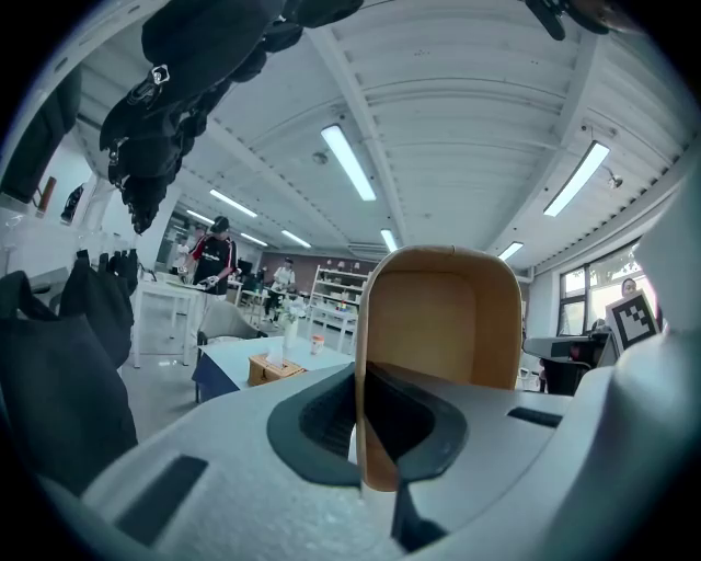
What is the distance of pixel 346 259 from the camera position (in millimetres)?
5124

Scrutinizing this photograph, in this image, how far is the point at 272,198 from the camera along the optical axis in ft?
10.96

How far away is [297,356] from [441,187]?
2696 mm

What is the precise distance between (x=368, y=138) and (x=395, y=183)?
38.98 inches

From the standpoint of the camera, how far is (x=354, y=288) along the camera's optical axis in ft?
15.74

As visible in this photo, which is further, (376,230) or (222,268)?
(376,230)

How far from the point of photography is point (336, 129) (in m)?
1.22

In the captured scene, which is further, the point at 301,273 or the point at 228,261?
the point at 301,273

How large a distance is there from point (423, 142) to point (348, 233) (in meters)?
3.30

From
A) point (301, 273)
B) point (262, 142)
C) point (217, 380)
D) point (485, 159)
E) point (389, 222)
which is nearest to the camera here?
point (217, 380)

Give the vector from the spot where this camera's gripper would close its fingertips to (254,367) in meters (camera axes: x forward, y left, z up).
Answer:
(0.385, 0.364, -0.248)

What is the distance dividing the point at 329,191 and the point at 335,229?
160.0cm

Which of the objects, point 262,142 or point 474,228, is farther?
point 474,228

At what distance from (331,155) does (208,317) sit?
2341 millimetres

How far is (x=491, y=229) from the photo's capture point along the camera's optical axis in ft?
8.66

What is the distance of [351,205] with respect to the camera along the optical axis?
10.333ft

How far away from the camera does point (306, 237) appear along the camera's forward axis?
16.252 ft

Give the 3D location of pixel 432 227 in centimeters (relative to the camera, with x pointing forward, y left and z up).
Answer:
(325.1, -161.9, 116.7)

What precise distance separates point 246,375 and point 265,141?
109.60 inches

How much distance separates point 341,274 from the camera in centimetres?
494.0

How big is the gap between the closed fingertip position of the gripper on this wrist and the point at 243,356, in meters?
0.84

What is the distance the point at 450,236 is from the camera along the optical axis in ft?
11.09

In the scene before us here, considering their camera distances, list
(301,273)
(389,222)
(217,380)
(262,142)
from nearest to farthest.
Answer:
1. (217,380)
2. (262,142)
3. (389,222)
4. (301,273)

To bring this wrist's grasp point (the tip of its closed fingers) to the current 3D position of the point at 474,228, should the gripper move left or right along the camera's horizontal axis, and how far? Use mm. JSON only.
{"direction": "right", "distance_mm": 2353}

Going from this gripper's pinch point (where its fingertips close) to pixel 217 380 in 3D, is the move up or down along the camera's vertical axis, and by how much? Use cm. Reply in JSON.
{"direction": "down", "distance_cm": 34.9}

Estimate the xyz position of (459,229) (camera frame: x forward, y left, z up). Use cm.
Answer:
(302.0, -213.8, 108.9)

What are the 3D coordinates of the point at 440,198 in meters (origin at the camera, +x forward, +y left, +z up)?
(2.318, -1.356, 1.332)
